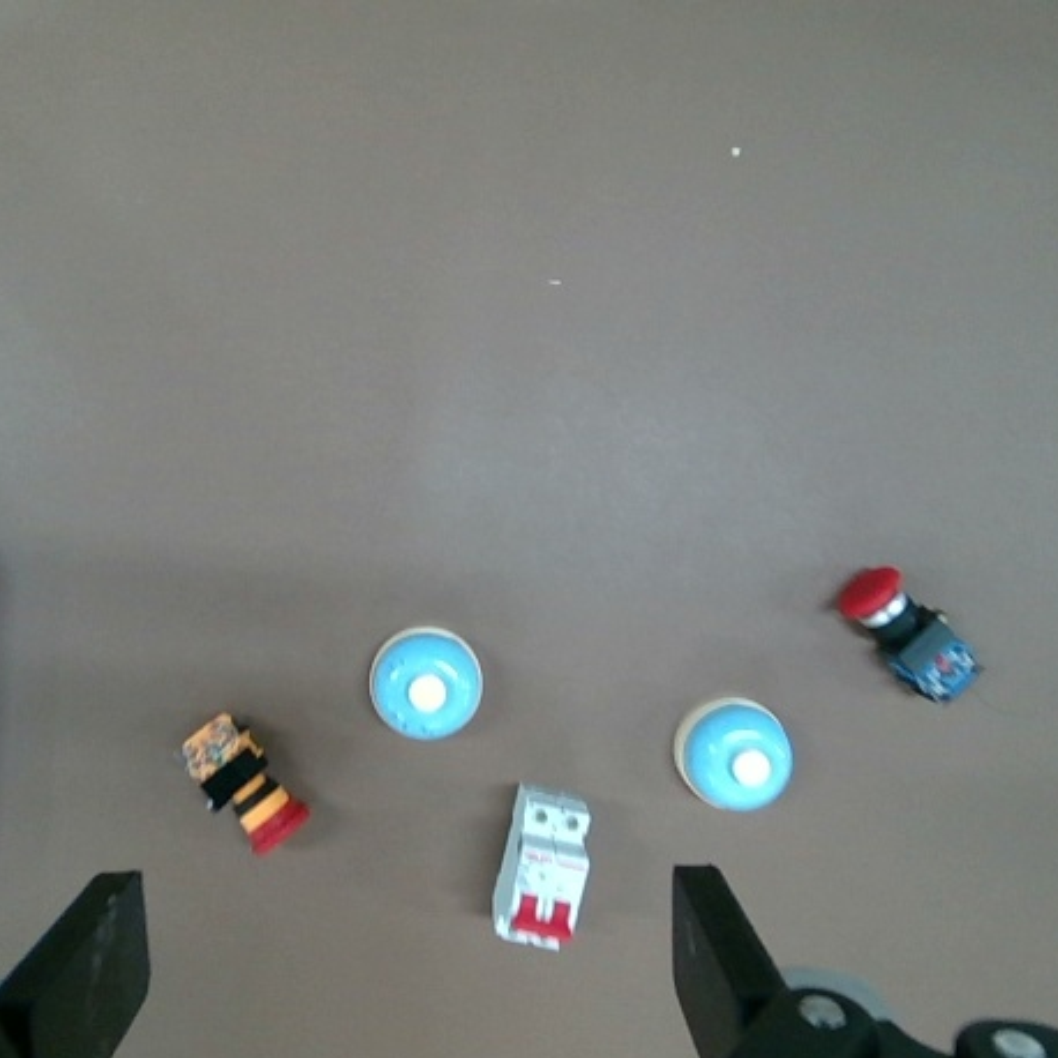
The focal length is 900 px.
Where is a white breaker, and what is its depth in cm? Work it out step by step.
Position in the image: (546, 865)
Opposite edges: (527, 942), (560, 796)
Size in the image = sqrt((560 - 527)^2 + (942 - 796)^2) = 150 px
Actual size: about 7.7 cm
Depth = focal length * actual size / size in the image = 900 * 7.7 / 150 = 46.2 cm
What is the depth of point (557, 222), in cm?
50.9
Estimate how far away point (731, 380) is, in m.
0.515
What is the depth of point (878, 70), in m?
0.507
